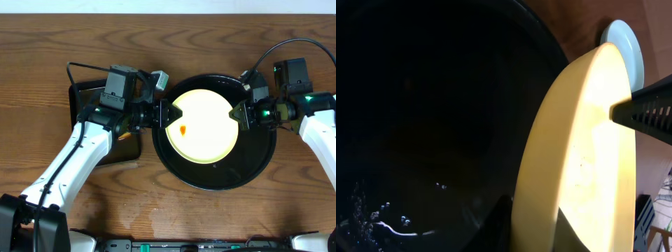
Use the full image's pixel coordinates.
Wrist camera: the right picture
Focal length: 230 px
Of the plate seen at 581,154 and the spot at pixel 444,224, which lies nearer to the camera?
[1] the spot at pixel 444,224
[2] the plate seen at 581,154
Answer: 2
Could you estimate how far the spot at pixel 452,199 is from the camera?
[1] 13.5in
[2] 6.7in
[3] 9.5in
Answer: 3
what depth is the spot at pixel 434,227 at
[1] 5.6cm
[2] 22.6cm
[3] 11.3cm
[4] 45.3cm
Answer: 2
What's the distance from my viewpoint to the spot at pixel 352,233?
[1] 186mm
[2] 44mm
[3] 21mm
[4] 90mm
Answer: 1
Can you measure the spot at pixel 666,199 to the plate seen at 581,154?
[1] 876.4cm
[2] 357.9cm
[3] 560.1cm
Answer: 2
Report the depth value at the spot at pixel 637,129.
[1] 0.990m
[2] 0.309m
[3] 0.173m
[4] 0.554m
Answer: 3
